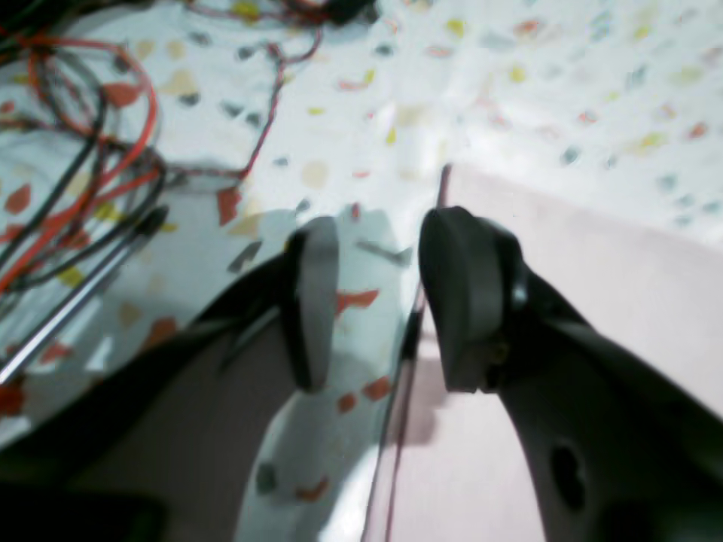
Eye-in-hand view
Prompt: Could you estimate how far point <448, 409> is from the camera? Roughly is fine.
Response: About 0.15 m

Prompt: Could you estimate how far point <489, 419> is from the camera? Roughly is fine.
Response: About 0.15 m

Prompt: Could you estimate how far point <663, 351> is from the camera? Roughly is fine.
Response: About 0.16 m

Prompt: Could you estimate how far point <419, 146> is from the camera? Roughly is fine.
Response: About 0.18 m

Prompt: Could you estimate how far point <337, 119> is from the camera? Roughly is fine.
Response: About 0.18 m

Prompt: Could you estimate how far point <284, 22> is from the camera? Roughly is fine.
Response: About 0.19 m

